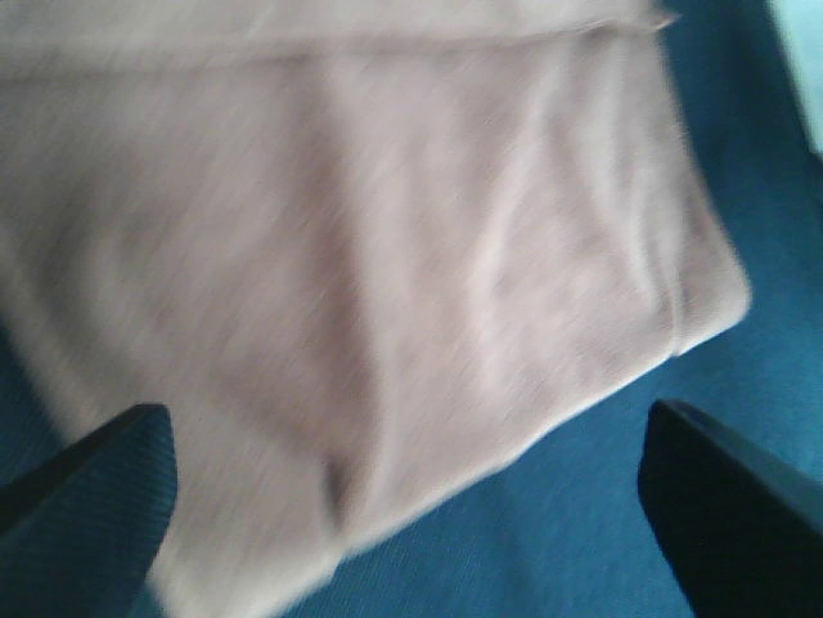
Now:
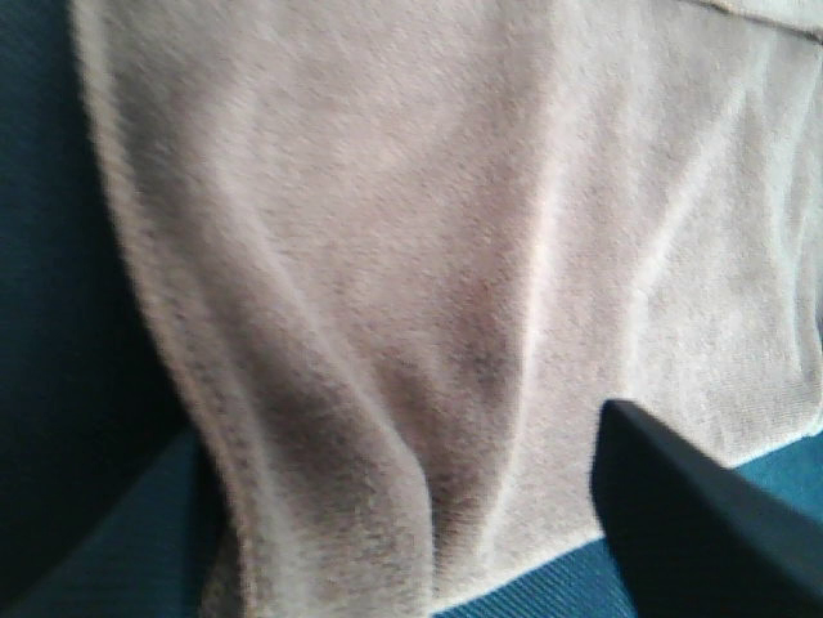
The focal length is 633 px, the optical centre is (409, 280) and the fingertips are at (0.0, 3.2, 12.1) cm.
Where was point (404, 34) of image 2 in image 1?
[227, 151]
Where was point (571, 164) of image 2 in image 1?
[391, 204]
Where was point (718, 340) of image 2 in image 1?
[571, 299]
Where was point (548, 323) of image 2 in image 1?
[401, 326]
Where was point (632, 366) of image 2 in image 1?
[487, 341]
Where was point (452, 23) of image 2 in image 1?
[262, 134]
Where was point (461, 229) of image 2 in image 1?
[303, 283]
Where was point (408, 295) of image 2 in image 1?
[270, 343]
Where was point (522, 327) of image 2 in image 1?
[376, 336]
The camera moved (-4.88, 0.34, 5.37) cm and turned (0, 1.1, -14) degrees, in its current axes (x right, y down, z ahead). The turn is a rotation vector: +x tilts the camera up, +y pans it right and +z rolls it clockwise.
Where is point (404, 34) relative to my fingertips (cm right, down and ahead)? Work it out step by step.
Match in image 1: (227, 151)
Lens distortion: small
Without the rotation = (227, 151) rotated by (0, -1.1, 14) degrees = (251, 108)
Parallax in x = 251 - 404 = -153 px
Pixels from centre = 251 - 409 = -158 px
Depth = (focal length × move right - pixels from centre × move ahead) / parallax = (633 × (-4.88) - (-158) × 5.37) / (-153) = (-3089.04 - (-848.46)) / (-153) = -2240.58 / (-153) = 14.6 cm
Right of the camera = (x - centre x) × depth / focal length = (404 - 409) × 14.6 / 633 = -0.1 cm
Down from the camera = (y - centre y) × depth / focal length = (34 - 280) × 14.6 / 633 = -5.7 cm
From the fingertips = (right, down, depth) - fingertips = (-0.1, -5.7, 14.6) - (0.0, 3.2, 12.1) = (-0.1, -8.9, 2.5) cm
Between the fingers? no
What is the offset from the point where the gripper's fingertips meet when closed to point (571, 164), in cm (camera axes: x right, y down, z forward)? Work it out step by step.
Match in image 1: (391, 204)
Lens distortion: small
Without the rotation = (391, 204) rotated by (0, -1.1, 14) degrees = (398, 200)
Parallax in x = 398 - 571 = -173 px
Pixels from centre = 398 - 409 = -11 px
Depth = (focal length × move right - pixels from centre × move ahead) / parallax = (633 × (-4.88) - (-11) × 5.37) / (-173) = (-3089.04 - (-59.07)) / (-173) = -3029.97 / (-173) = 17.5 cm
Right of the camera = (x - centre x) × depth / focal length = (571 - 409) × 17.5 / 633 = 4.5 cm
Down from the camera = (y - centre y) × depth / focal length = (164 - 280) × 17.5 / 633 = -3.2 cm
From the fingertips = (right, down, depth) - fingertips = (4.5, -3.2, 17.5) - (0.0, 3.2, 12.1) = (4.5, -6.4, 5.4) cm
Between the fingers? no
